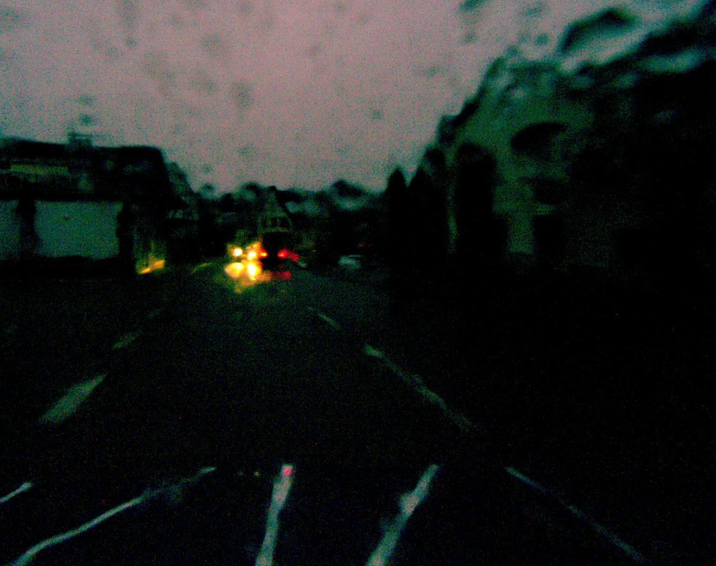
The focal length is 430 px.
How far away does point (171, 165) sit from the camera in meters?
45.8

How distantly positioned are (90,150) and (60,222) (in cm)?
1554

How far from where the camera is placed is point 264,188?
56.5m

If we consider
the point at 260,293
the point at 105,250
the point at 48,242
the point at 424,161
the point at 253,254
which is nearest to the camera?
the point at 260,293

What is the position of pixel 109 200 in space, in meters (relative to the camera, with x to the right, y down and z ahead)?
(-13.08, -4.23, 20.72)

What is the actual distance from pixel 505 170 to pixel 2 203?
74.0 feet

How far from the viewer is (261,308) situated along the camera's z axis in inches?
446

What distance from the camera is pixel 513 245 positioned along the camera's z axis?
18209 millimetres

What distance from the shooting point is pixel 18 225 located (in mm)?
18427

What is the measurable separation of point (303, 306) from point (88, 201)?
1589 centimetres

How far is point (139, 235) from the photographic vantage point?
64.8 feet

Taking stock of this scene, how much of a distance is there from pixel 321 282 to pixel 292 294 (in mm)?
4857

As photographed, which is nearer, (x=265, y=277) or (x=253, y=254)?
(x=265, y=277)

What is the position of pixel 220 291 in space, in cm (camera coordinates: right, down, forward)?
(-512, 33, 1545)

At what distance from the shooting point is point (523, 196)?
17.6m

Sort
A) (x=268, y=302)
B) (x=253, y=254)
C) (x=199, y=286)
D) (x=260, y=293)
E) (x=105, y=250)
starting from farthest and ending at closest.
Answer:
(x=253, y=254), (x=105, y=250), (x=199, y=286), (x=260, y=293), (x=268, y=302)

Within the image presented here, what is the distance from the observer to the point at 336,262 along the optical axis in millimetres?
32016

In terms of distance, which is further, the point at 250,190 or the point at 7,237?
the point at 250,190

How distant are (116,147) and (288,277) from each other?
22866 mm

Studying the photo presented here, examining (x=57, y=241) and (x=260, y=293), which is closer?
(x=260, y=293)

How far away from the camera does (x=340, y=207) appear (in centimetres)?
7526

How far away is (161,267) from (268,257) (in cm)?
811

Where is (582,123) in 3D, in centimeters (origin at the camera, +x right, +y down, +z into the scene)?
(713, -523, 1517)
